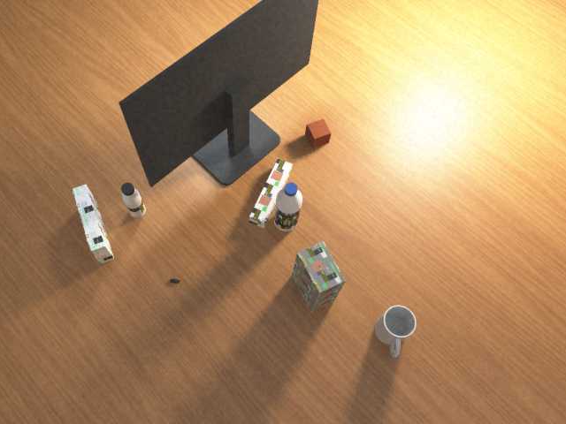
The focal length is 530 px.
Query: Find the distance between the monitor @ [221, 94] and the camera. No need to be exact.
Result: approx. 1.2 metres
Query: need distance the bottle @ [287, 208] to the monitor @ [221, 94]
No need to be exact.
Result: approx. 0.3 metres
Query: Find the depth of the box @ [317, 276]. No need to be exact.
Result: approx. 1.2 metres
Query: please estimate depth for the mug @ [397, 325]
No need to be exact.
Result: approx. 1.3 metres
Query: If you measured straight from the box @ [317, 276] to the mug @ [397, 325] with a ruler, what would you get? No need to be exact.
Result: approx. 0.3 metres
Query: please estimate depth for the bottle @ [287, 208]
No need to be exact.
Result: approx. 1.3 metres
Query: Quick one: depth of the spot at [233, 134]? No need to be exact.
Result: approx. 1.4 metres
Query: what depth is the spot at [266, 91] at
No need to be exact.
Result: approx. 1.4 metres
